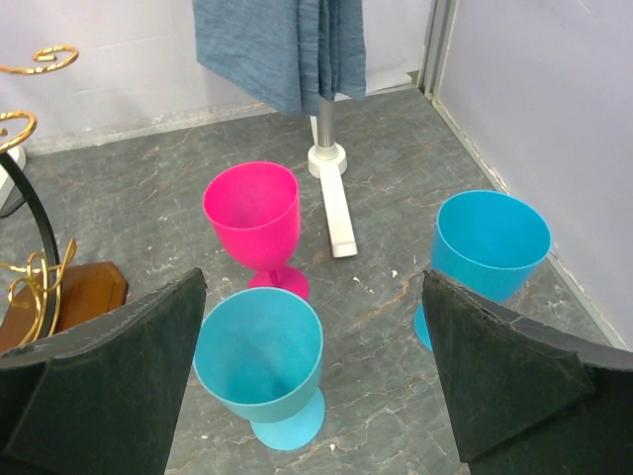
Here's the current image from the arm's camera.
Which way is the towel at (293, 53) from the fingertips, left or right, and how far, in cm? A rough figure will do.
Approximately 2cm to the left.
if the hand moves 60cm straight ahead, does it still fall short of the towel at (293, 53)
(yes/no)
no
